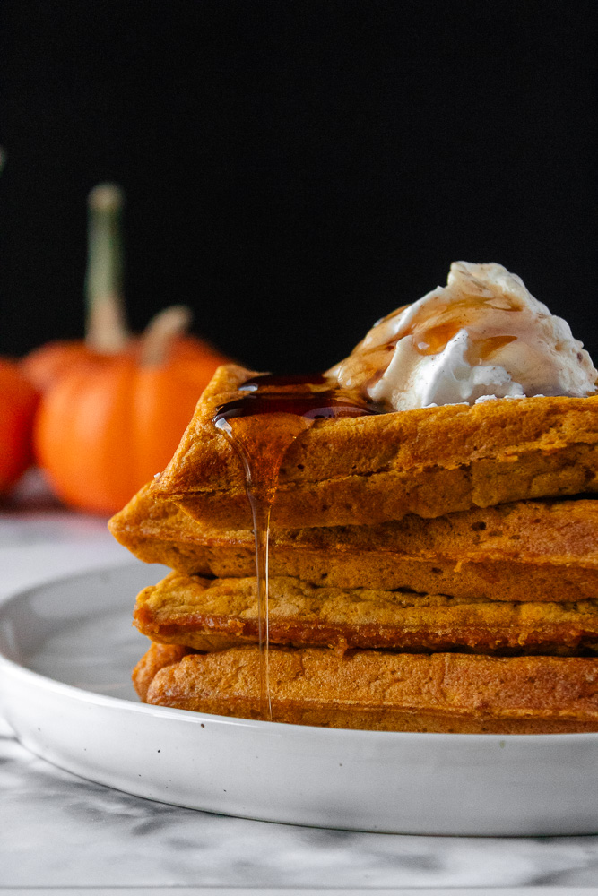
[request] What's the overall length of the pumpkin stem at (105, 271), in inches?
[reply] The object referred to as the pumpkin stem at (105, 271) is roughly 2.5 inches long.
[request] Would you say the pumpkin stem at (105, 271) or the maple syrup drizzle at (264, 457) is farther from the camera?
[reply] Between the pumpkin stem at (105, 271) and the maple syrup drizzle at (264, 457), the object deeper in the scene is the pumpkin stem.
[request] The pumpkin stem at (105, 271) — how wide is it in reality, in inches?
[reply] The estimated width of the pumpkin stem at (105, 271) is 0.5 inches.
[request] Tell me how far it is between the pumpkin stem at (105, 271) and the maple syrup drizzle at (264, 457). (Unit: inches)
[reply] As the crow flies, the pumpkin stem at (105, 271) to the maple syrup drizzle at (264, 457) is 11.7 inches.
